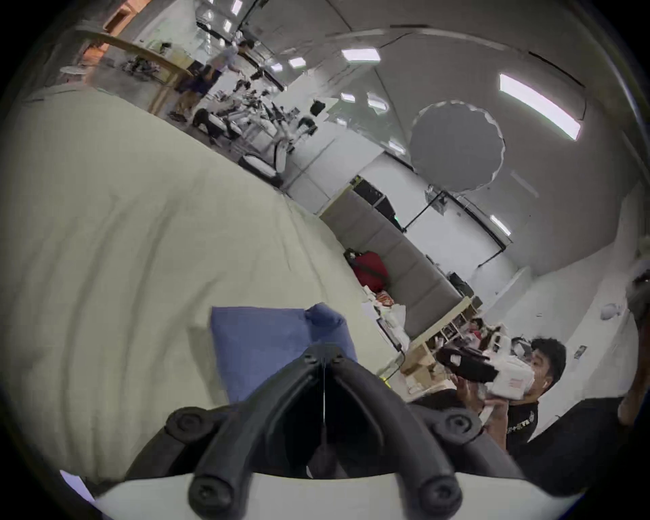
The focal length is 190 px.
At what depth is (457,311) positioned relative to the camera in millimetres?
815

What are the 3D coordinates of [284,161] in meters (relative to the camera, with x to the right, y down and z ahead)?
(-0.575, -1.408, 2.460)

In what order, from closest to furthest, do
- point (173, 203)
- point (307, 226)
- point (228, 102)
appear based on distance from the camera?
point (173, 203), point (307, 226), point (228, 102)

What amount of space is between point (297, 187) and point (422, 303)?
3.168 m

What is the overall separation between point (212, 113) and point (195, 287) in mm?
3810

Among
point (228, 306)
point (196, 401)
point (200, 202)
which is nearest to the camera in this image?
point (196, 401)

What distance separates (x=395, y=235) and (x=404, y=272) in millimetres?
233

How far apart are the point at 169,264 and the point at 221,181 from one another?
0.436 meters

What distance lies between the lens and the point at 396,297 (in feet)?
3.337

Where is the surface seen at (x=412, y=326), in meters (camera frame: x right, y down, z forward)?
(0.471, 0.353, 0.929)

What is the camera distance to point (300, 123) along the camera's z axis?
215.5cm

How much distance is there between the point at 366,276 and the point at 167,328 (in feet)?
2.992

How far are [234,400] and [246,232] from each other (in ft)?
1.214

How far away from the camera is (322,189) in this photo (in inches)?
122.77

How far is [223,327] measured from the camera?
210 mm

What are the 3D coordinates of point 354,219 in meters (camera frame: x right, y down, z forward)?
(0.204, -0.282, 1.301)

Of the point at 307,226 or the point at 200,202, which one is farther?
the point at 307,226

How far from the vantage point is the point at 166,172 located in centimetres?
33.6

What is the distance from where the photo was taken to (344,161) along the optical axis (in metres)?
2.928

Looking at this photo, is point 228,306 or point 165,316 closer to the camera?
point 165,316

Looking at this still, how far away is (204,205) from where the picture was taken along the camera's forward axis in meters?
0.379

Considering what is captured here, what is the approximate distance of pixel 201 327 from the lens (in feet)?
0.641
